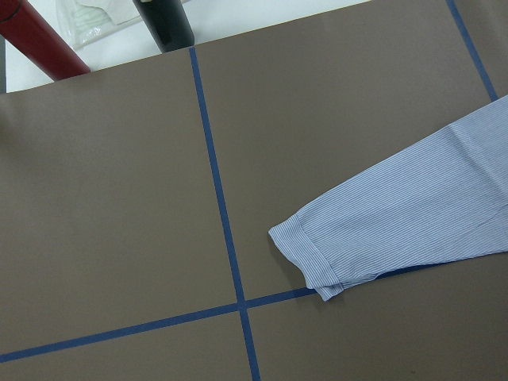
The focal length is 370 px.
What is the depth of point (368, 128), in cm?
51.8
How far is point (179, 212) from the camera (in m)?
0.51
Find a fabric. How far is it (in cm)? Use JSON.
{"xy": [429, 205], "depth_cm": 48.1}
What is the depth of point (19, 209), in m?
0.54
